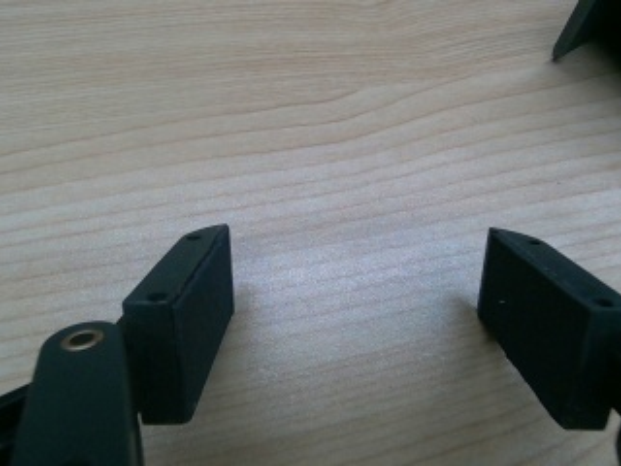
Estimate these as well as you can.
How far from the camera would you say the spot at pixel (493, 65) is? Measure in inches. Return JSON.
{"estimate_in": 6.1}
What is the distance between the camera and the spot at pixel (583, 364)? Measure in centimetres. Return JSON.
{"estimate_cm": 6.3}
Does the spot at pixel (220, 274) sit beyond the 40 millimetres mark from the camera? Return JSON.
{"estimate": true}
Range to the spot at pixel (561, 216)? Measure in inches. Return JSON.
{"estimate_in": 4.9}
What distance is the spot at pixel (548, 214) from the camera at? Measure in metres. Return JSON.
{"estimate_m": 0.124}
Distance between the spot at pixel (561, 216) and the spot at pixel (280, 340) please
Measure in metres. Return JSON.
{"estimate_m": 0.090}
